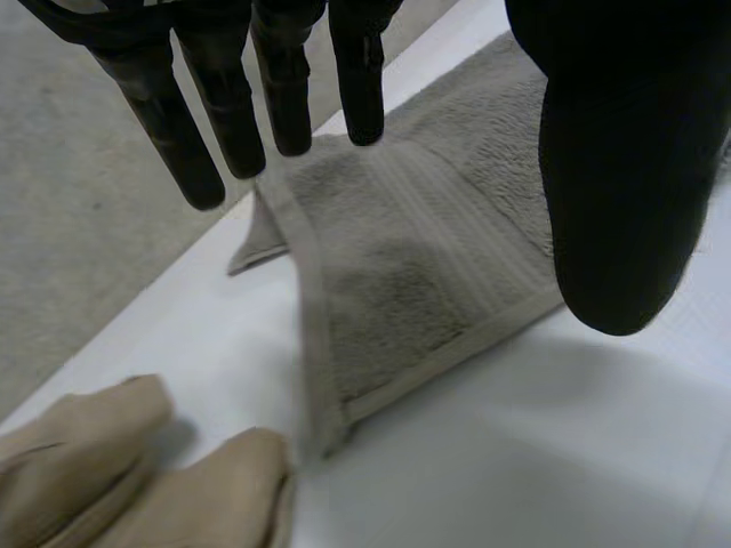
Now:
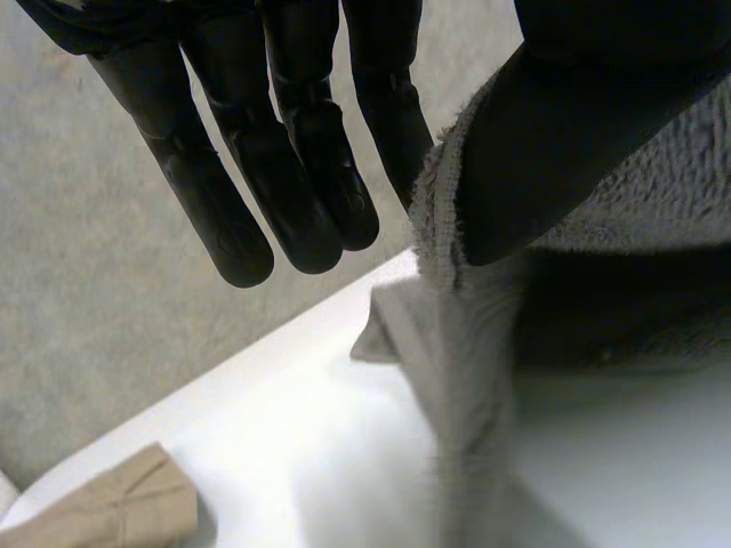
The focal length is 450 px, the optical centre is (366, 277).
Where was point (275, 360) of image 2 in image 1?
[185, 283]
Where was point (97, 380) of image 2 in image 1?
out of view
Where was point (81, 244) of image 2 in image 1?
out of view
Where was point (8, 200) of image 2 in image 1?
out of view
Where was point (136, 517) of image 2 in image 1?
[83, 416]
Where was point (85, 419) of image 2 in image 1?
out of view
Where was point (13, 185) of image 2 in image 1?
out of view
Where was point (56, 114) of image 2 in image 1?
out of view
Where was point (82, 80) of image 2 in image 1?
out of view
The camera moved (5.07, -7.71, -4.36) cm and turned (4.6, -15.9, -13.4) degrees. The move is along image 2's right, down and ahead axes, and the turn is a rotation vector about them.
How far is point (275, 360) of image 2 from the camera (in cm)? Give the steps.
Match in image 1: (185, 283)
Lens distortion: small
With the camera's turn undone = (185, 283) rotated by (-4.6, 15.9, 13.4) degrees = (317, 292)
Parallax in y = 292 - 360 = -68 px
Pixels from centre = 292 - 277 = 15 px
Depth = (focal length · move down - pixels from centre · move ahead) / parallax = (450 · (-7.71) - 15 · (-4.36)) / (-68) = (-3469.5 - (-65.4)) / (-68) = -3404.1 / (-68) = 50.1 cm
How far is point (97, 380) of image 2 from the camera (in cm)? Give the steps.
Match in image 1: out of view, so can't triangulate
Depth by eye ≈ 56.7 cm
